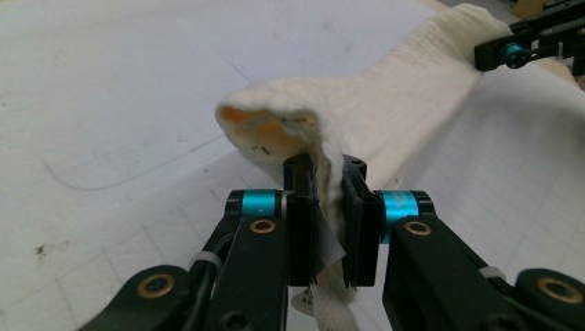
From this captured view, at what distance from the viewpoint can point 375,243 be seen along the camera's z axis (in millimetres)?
81

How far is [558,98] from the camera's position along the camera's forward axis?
1.039 feet

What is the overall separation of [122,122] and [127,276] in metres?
0.104

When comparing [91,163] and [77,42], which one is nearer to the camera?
[91,163]

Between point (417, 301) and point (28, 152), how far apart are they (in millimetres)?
209

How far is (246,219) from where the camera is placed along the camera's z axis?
0.233 feet

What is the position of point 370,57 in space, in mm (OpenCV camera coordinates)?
(78, -109, 301)

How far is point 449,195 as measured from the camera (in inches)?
7.97

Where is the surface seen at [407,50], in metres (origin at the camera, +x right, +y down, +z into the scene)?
(0.097, -0.097, 0.250)

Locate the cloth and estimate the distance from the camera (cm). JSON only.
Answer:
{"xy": [359, 117], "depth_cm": 18.5}

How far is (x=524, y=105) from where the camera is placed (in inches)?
11.62

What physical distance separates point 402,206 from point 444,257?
0.81 inches

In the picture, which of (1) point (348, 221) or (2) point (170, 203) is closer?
(1) point (348, 221)

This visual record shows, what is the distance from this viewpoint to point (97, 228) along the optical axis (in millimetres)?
149

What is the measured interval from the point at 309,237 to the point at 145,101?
18.0cm

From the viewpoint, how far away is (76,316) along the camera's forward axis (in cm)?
12.4

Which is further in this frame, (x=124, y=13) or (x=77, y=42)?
(x=124, y=13)

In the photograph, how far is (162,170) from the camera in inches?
6.95
